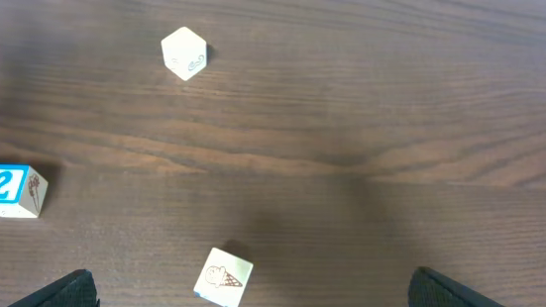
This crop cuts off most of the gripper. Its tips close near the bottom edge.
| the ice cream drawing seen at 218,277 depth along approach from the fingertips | 4 inches |
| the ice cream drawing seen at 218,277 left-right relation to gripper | Left |
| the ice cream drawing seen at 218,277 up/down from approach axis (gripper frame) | Down: 3 inches |
